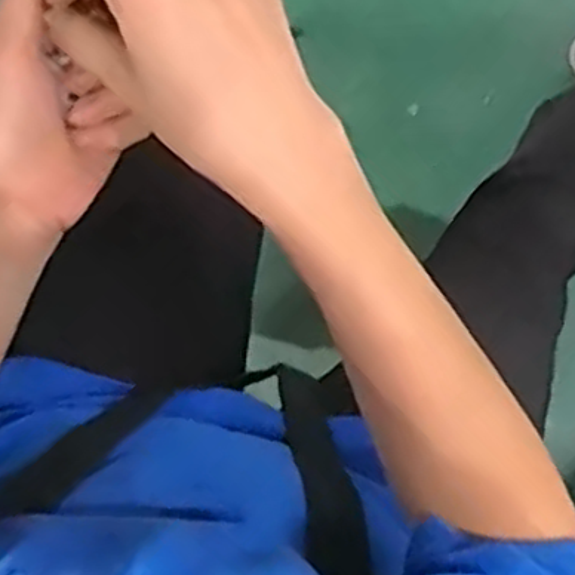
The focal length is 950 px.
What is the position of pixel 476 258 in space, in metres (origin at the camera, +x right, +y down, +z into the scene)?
(0.159, -0.024, 0.788)

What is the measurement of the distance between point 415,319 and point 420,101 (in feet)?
2.63

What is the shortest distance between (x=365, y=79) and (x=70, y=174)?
0.78 m

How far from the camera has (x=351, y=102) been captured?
1124mm

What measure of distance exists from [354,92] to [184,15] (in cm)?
83.3

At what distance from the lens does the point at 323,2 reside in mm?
1164

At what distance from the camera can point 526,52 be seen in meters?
1.14

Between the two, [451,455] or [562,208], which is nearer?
[451,455]

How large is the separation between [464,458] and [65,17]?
238 millimetres

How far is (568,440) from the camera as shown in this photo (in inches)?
40.97

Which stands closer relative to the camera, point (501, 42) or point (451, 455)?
point (451, 455)

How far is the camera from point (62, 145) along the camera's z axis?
1.319ft

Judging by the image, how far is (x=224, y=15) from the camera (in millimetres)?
321

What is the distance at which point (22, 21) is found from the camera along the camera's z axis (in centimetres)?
38.1

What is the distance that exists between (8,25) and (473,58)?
855mm

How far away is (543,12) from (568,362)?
442 millimetres

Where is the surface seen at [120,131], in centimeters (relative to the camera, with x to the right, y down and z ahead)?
(-7.2, -6.8, 41.4)

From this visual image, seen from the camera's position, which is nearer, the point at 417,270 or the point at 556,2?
the point at 417,270

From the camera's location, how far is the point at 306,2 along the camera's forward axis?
1161 millimetres

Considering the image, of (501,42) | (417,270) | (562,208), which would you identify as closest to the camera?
(417,270)

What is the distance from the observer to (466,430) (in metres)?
0.38

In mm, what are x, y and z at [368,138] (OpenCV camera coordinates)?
(96, -176, 1109)

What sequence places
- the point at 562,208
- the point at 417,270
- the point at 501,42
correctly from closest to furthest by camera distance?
the point at 417,270 → the point at 562,208 → the point at 501,42
